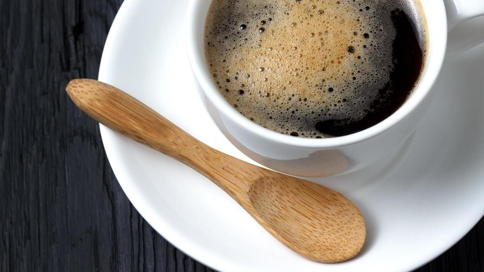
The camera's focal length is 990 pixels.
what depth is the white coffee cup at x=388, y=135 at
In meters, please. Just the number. 0.305
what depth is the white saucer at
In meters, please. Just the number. 0.340
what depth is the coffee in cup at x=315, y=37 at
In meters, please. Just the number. 0.327
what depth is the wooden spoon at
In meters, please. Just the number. 0.331
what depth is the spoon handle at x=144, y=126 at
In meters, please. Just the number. 0.329
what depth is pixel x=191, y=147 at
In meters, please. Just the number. 0.332
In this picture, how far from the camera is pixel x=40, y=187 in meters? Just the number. 0.404
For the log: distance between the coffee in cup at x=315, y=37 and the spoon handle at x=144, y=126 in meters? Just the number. 0.064
